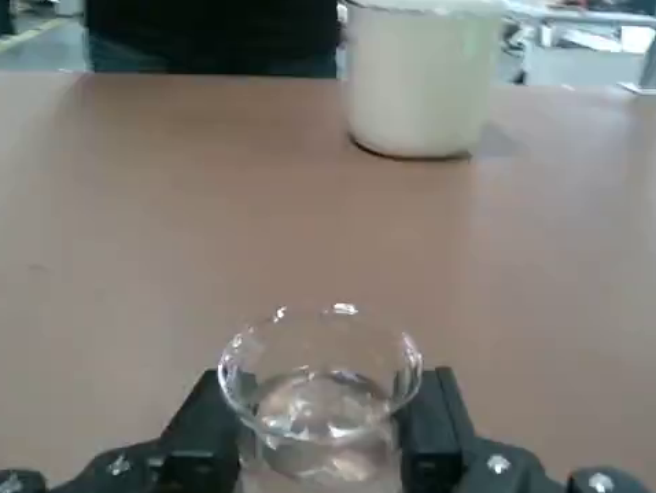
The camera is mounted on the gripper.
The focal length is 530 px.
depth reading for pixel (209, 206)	36.8 centimeters
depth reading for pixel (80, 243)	31.8 centimeters
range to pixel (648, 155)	50.8 centimeters
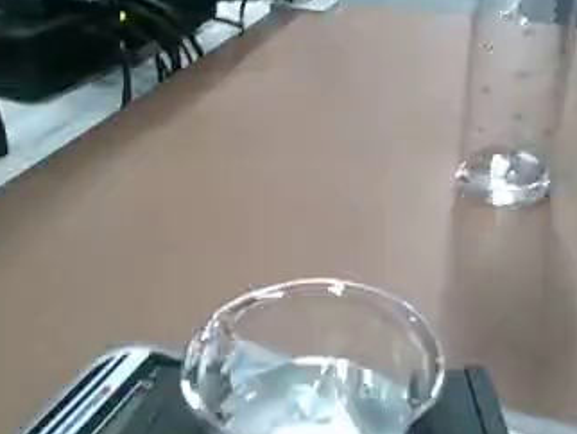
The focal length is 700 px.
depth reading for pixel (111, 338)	32.4 centimeters
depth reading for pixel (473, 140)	40.1 centimeters
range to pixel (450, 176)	43.7 centimeters
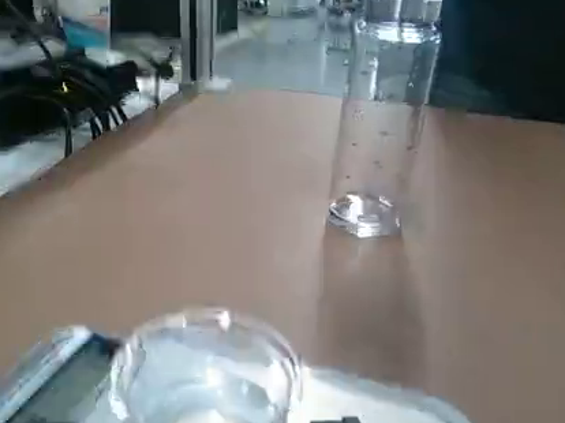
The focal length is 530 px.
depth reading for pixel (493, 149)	61.0 centimeters
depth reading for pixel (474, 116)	72.0 centimeters
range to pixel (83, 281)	32.7 centimeters
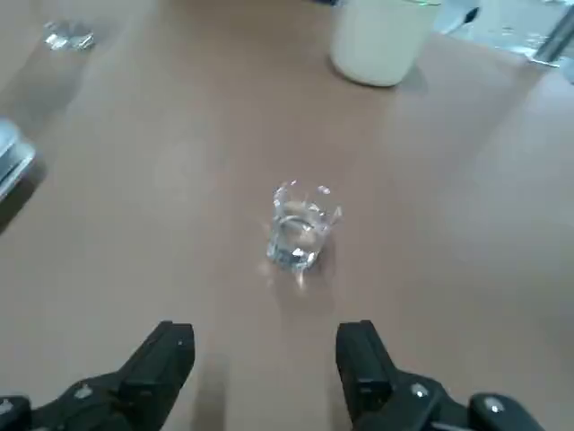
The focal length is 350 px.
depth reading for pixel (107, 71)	41.4 centimeters
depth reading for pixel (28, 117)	33.7 centimeters
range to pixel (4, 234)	25.4 centimeters
